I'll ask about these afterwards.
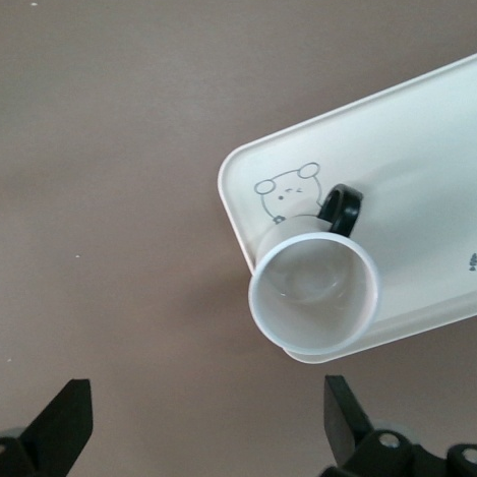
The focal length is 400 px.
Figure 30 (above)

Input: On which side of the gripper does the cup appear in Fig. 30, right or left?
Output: right
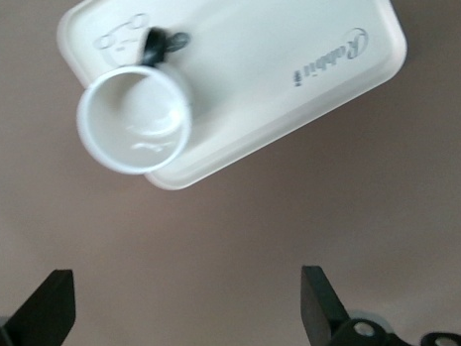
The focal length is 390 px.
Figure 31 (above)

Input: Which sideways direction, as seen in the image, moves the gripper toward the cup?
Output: left
